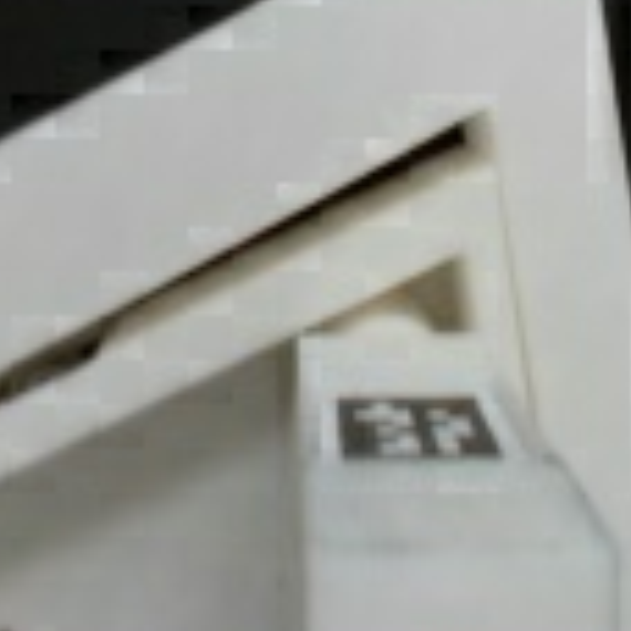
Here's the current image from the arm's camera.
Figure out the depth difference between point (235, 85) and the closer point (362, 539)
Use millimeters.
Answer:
54 mm
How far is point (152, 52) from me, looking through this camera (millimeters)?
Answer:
169 mm
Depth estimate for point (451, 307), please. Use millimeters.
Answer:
153 mm
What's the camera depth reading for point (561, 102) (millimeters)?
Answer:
144 mm
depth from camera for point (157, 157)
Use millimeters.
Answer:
143 mm
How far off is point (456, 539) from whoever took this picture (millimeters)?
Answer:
88 mm
